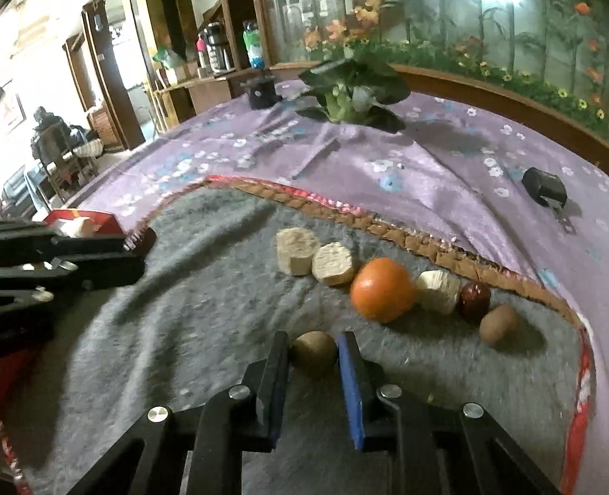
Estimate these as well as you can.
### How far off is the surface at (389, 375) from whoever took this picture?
Roughly 122 millimetres

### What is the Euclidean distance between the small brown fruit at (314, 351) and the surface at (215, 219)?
Roughly 157 millimetres

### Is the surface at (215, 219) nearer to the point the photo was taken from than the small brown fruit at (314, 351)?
No

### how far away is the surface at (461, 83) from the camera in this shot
Roughly 824 millimetres

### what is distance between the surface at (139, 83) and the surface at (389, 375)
Roughly 4904 millimetres

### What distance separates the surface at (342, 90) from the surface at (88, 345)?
Roughly 395 millimetres

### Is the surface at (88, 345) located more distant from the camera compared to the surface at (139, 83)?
No

